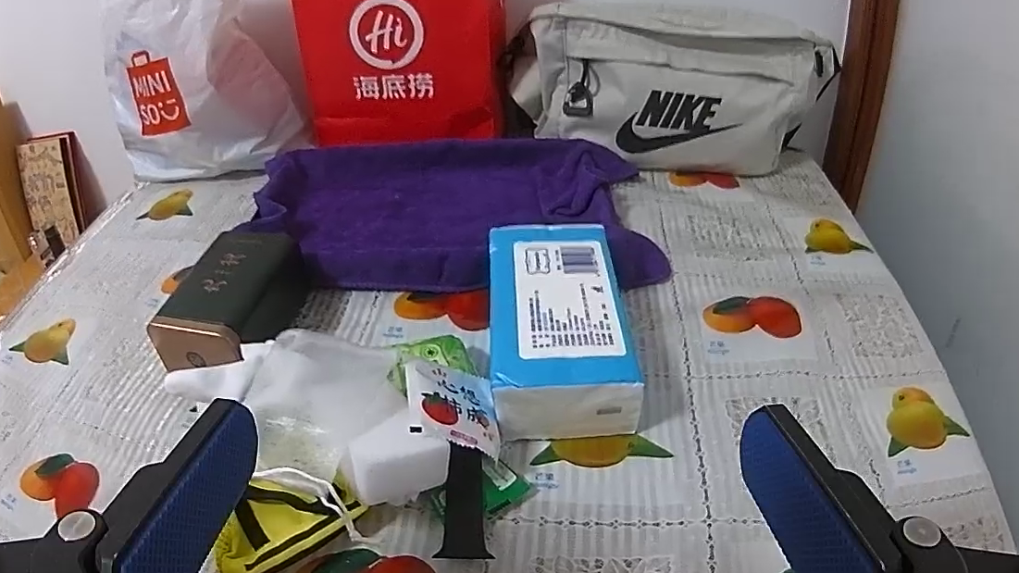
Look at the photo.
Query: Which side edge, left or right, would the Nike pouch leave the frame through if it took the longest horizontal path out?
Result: Left.
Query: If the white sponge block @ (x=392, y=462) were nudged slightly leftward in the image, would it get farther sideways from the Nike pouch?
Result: Yes.
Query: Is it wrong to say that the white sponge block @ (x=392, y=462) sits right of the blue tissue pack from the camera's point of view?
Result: Yes.
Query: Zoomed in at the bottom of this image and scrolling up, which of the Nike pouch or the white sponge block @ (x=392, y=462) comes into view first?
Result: The white sponge block.
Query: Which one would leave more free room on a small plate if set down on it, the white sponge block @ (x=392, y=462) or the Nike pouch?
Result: The white sponge block.
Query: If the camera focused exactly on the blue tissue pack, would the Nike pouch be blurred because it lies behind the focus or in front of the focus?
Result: Behind the focus.
